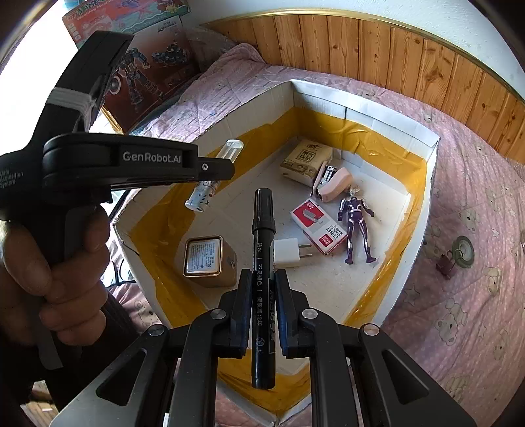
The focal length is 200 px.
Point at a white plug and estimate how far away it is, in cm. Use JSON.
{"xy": [289, 253], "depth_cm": 22.4}
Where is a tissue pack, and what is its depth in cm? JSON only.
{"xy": [307, 158], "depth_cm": 28.2}
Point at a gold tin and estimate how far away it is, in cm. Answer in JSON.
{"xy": [207, 259], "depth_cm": 20.6}
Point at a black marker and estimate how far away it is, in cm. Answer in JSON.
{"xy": [263, 263], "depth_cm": 12.0}
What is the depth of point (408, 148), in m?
0.193
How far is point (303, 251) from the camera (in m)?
0.243
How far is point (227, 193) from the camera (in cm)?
28.5
